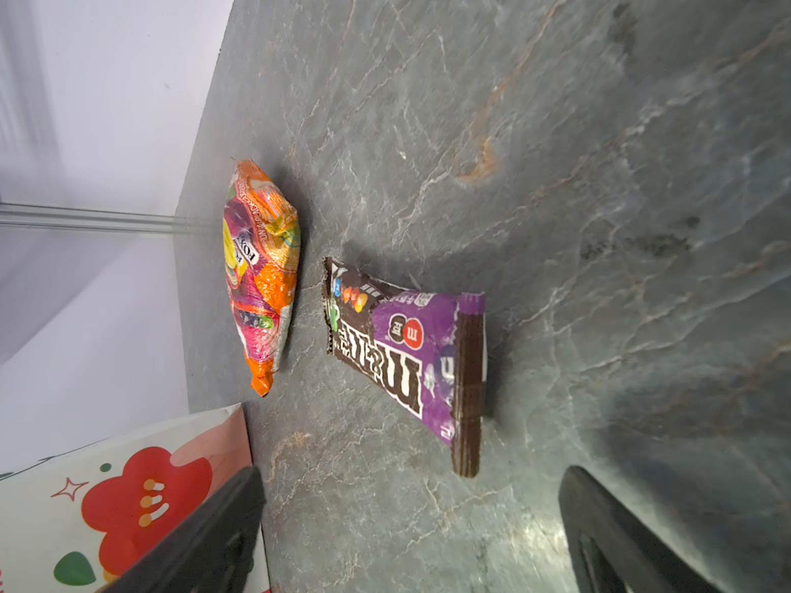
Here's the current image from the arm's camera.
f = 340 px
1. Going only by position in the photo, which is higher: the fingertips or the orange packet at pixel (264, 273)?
the orange packet at pixel (264, 273)
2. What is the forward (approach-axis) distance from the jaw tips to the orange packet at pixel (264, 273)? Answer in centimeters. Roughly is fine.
15 cm
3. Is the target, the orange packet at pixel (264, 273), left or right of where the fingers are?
left
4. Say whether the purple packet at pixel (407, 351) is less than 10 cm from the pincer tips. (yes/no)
yes
